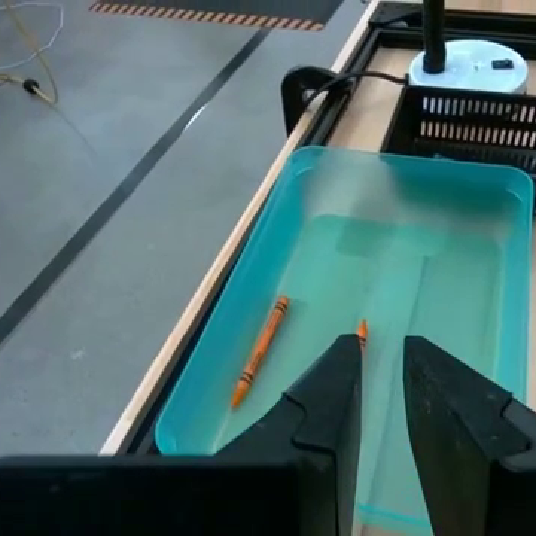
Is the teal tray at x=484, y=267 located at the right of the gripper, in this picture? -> Yes
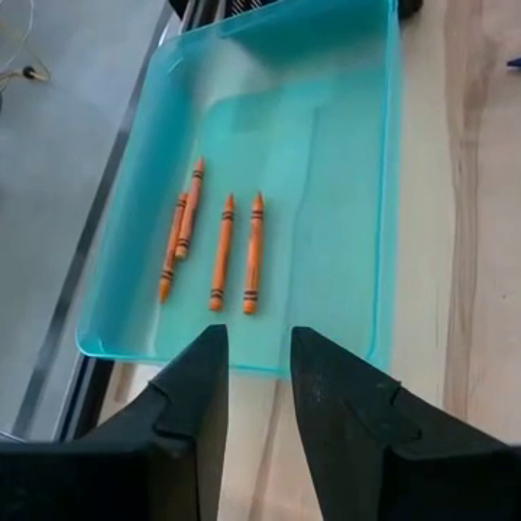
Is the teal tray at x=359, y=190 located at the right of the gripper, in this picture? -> Yes
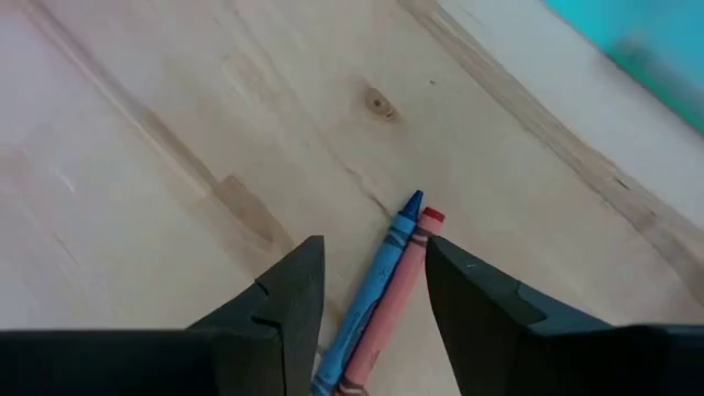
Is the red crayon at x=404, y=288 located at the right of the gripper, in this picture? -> Yes
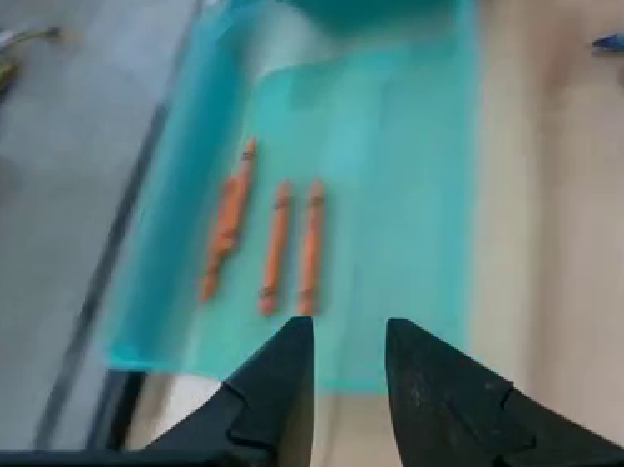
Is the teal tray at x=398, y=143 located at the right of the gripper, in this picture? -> Yes
